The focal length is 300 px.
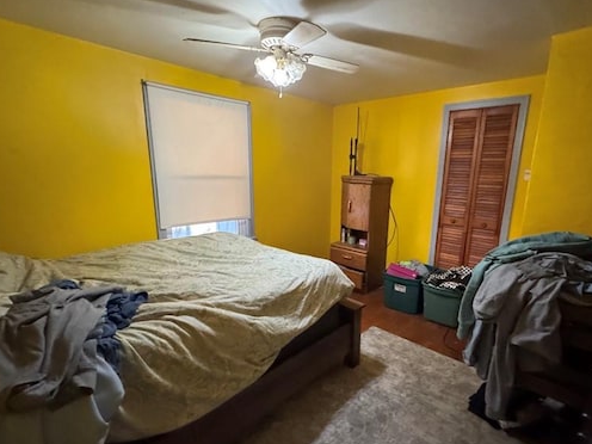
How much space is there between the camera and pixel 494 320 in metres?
1.34

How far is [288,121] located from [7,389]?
11.1 feet

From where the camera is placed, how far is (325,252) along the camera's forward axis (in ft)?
14.7

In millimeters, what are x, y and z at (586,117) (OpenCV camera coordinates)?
(1717, -615, 1619)

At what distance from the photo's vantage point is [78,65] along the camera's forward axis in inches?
96.3

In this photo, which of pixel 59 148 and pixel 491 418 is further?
pixel 59 148

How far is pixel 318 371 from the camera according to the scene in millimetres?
1860

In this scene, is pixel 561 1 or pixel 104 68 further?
pixel 104 68

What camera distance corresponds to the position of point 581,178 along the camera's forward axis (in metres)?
1.66

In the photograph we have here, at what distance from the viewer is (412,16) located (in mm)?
1668

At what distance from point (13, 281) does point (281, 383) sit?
144cm

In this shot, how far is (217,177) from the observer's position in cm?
322

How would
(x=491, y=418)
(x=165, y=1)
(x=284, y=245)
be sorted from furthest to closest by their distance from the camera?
(x=284, y=245) → (x=165, y=1) → (x=491, y=418)

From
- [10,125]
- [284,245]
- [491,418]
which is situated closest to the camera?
[491,418]

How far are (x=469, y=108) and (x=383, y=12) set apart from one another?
180 centimetres

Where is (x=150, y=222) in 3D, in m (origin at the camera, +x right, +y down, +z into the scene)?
(-1.28, 0.02, 2.90)

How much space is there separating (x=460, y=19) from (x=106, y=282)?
2474 millimetres

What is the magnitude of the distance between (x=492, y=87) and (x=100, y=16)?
3.12 meters

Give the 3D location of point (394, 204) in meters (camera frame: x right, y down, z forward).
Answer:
(1.25, -0.21, 3.64)

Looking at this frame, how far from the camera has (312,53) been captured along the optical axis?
2321 mm

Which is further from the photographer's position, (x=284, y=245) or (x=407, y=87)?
(x=284, y=245)

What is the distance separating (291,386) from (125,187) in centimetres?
212

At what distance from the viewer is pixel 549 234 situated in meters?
1.58
